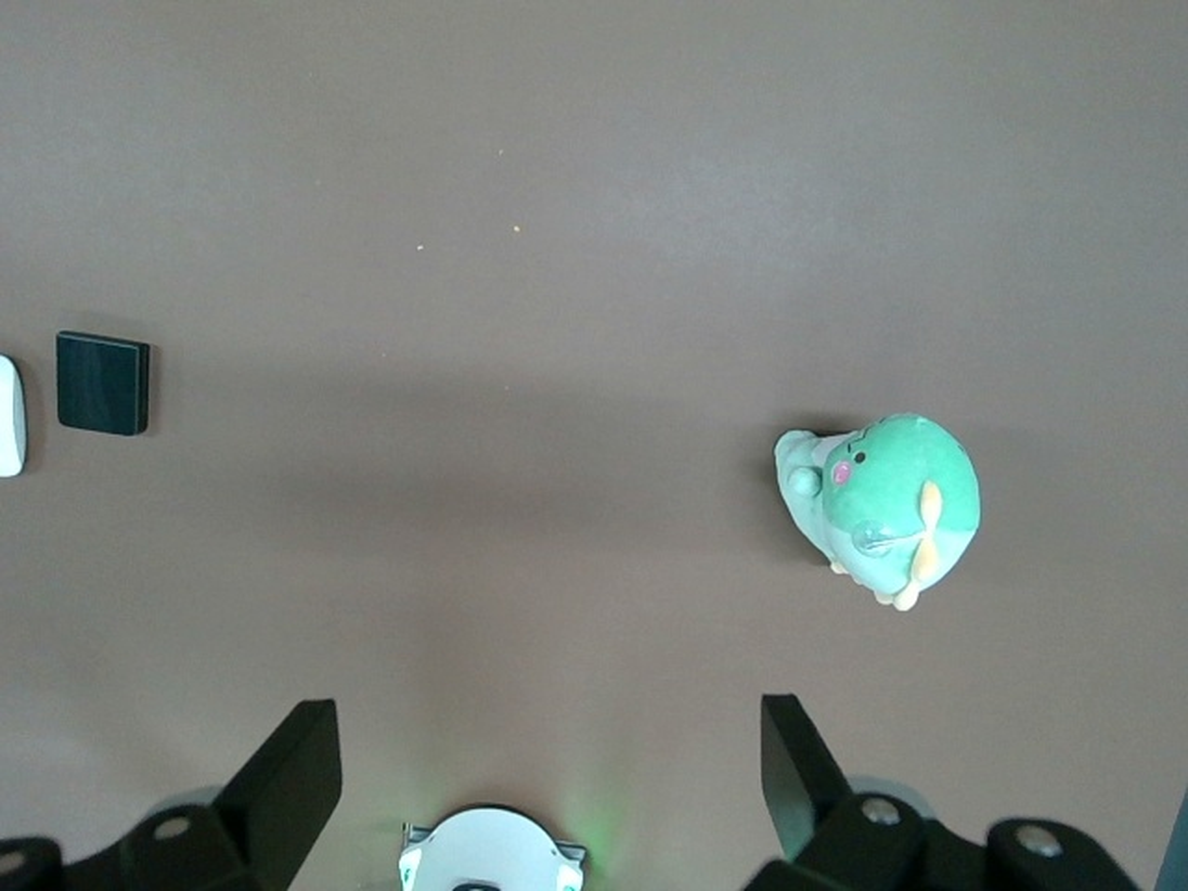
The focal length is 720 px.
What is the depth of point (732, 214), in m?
0.590
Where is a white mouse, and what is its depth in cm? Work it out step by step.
Location: (10, 381)
Edge pixels: (12, 364), (12, 476)
Size in the image = 476 − 364 = 112 px
Real size ≈ 10.2 cm
Depth = focal length × real size ÷ size in the image = 720 × 10.2 ÷ 112 = 65.6 cm
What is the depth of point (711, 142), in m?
0.577
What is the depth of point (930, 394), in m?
0.618
